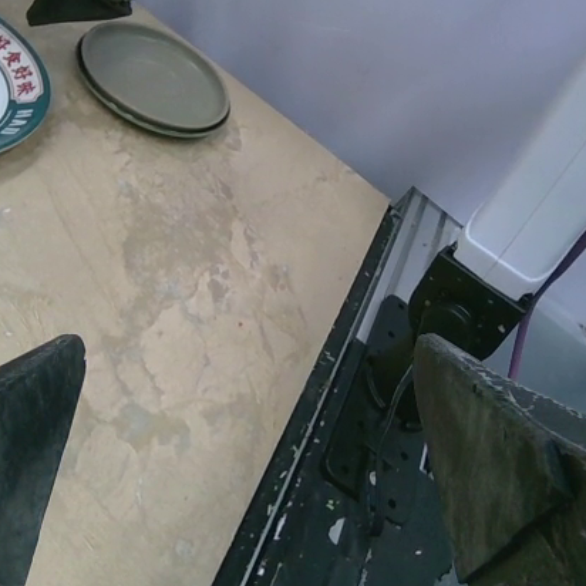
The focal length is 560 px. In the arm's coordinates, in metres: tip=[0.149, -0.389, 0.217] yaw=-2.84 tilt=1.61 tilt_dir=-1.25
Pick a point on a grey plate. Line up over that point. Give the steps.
Grey plate: at (144, 73)
Going straight down, the gripper lands at: (73, 557)
Error right in the image ≈ -0.042 m (as if seen from straight overhead; perspective puts the point's pixel right of the landing spot)
Error up in the image ≈ 0.403 m
Image right, in the arm's axes = (cos(yaw), sin(yaw)) = (cos(-2.84), sin(-2.84)) = (-0.955, -0.297)
Image up, in the arm's axes = (-sin(yaw), cos(yaw)) = (0.297, -0.955)
Move = error right × image right + error up × image up = -0.042 × (-0.955, -0.297) + 0.403 × (0.297, -0.955) = (0.160, -0.372) m
Target = tip + move = (0.149, -0.389) + (0.160, -0.372) = (0.309, -0.761) m
Length of the move = √(0.160² + (-0.372)²) = 0.405 m
Already lined up (within 0.02 m)? 0.405 ≥ 0.02, so no
